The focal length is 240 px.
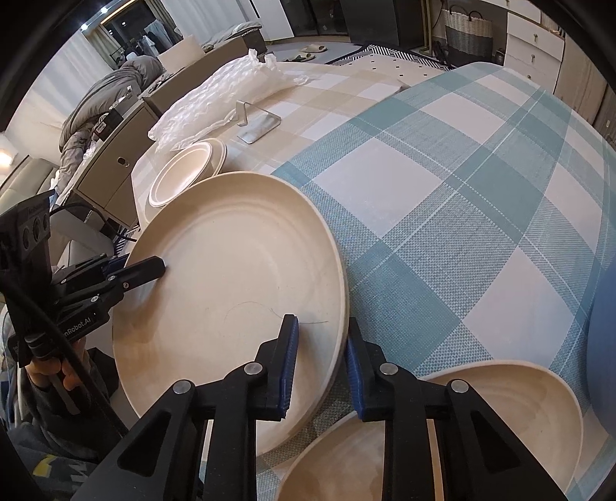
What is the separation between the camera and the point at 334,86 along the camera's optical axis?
1.234ft

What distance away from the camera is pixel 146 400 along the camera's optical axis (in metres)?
0.125

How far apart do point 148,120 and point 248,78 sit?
1.854ft

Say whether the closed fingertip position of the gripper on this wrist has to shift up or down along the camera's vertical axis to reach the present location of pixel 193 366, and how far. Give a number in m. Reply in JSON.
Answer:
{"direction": "down", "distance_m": 0.037}

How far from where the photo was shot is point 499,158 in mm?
154

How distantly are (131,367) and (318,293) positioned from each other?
0.572 feet

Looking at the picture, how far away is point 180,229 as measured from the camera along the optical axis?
0.183 metres

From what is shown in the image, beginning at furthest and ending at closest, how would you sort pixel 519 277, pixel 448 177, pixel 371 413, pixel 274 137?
pixel 274 137
pixel 448 177
pixel 519 277
pixel 371 413

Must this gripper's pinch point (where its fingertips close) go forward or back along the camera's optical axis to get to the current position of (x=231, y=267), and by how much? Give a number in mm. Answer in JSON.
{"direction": "forward", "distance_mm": 35}

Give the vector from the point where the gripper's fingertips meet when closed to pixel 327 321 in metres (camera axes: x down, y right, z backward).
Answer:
(-0.008, 0.004, 0.012)

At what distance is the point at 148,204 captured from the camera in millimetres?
330

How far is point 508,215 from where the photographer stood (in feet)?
0.429

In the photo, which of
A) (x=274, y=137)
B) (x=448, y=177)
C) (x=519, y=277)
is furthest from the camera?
(x=274, y=137)

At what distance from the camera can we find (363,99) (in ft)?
1.108

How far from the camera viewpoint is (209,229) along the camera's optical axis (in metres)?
0.178

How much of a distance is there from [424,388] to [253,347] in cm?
10.3

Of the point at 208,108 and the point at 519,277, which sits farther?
the point at 208,108

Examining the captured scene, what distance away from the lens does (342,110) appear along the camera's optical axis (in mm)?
334

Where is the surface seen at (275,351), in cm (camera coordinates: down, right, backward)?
(3.3, -1.6, -8.6)

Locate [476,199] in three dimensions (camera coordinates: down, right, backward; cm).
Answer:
(-5.0, 12.1, -14.4)

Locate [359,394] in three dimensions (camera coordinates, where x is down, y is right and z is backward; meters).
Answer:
(0.042, 0.013, -0.067)

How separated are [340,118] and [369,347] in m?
0.358

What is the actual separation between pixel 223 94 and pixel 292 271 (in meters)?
0.463

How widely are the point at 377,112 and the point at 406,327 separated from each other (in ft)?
0.697

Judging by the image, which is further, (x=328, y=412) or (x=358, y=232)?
(x=358, y=232)

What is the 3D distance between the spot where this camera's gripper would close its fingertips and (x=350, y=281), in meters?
0.038

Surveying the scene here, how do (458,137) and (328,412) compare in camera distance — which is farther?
(458,137)
